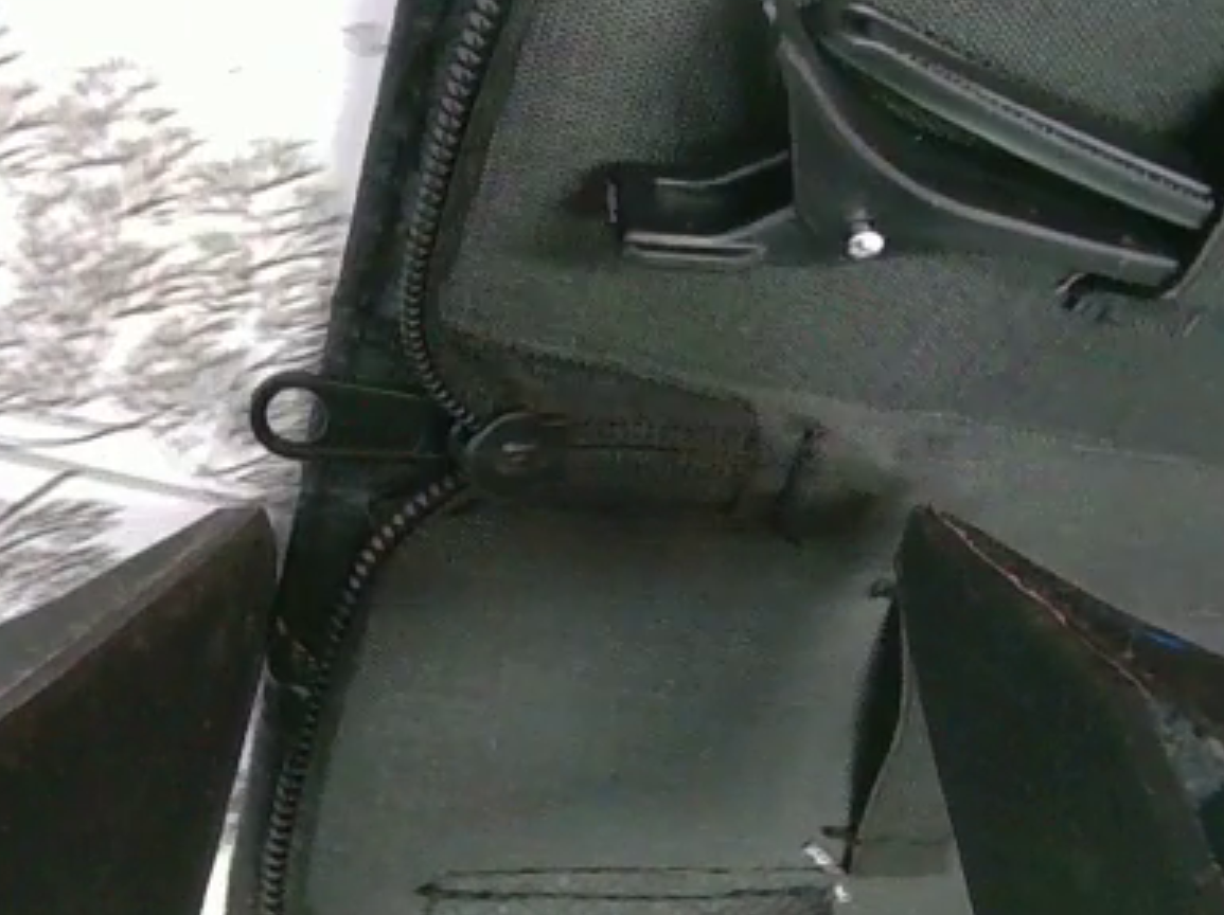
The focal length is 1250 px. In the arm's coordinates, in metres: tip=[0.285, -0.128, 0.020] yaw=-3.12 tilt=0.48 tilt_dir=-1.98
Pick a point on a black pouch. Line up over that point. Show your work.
Black pouch: at (1022, 74)
Going straight down, the gripper lands at: (585, 532)
Offset right in the image ≈ 0.045 m
Offset up in the image ≈ 0.054 m
Image right, in the arm's axes = (cos(yaw), sin(yaw)) = (cos(-3.12), sin(-3.12)) = (-1.000, -0.022)
Image up, in the arm's axes = (-sin(yaw), cos(yaw)) = (0.022, -1.000)
Move = offset right × image right + offset up × image up = 0.045 × (-1.000, -0.022) + 0.054 × (0.022, -1.000) = (-0.044, -0.055) m
New position = tip + move = (0.285, -0.128) + (-0.044, -0.055) = (0.241, -0.183) m
Length of the move = √((-0.044)² + (-0.055)²) = 0.070 m
Already lined up (within 0.02 m)? 0.070 ≥ 0.02, so no
